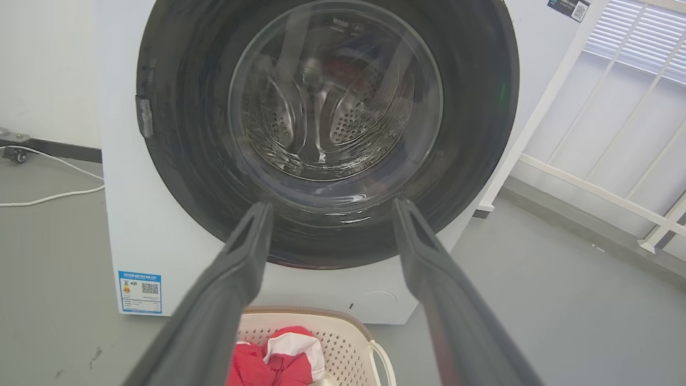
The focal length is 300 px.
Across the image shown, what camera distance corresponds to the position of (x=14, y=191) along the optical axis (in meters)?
0.792

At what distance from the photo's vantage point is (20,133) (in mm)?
904

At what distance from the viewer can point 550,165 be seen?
1.758 meters

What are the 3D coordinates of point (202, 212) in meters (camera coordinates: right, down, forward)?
(-0.204, 0.028, 0.443)

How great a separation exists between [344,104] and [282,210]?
19.1 cm

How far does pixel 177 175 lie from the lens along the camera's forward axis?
408mm

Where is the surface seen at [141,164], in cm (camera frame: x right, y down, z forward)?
(-28.1, -3.9, 42.2)

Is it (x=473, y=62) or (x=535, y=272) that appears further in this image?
(x=535, y=272)

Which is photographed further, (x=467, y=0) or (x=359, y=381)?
(x=359, y=381)

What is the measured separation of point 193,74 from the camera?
0.357 metres

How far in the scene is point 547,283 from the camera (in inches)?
43.76

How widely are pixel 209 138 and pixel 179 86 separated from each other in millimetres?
75

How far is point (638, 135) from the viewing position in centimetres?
146.4

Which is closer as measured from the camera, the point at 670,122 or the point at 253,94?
the point at 253,94

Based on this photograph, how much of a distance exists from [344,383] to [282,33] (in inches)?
23.43

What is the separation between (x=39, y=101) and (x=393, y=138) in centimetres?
106.6

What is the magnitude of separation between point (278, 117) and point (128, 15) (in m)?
0.207

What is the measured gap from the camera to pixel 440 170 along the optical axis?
1.552 ft

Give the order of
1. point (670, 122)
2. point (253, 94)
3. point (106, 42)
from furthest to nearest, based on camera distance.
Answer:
point (670, 122)
point (253, 94)
point (106, 42)

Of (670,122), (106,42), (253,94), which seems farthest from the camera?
(670,122)

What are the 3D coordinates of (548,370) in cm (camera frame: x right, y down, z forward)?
(52.8, 45.6, 76.2)

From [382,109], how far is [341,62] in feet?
0.304

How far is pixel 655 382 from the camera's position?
81.8 cm
